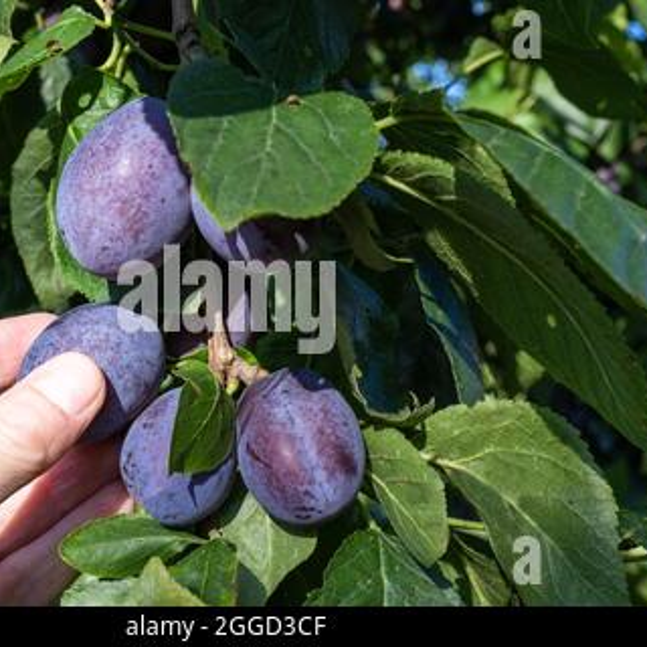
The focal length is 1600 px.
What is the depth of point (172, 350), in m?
0.452
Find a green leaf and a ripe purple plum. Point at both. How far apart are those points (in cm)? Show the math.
Green leaf: at (267, 144), depth ≈ 36.8 cm
Ripe purple plum: at (124, 191), depth ≈ 39.5 cm
Gap in the image plane ≈ 3.6 cm
Depth gap = 39.5 - 36.8 = 2.7 cm
Total distance = √(gap in the image plane² + depth gap²) = √(3.6² + 2.7²) = 4.5 cm
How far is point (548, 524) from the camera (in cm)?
41.1
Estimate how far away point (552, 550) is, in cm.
40.7
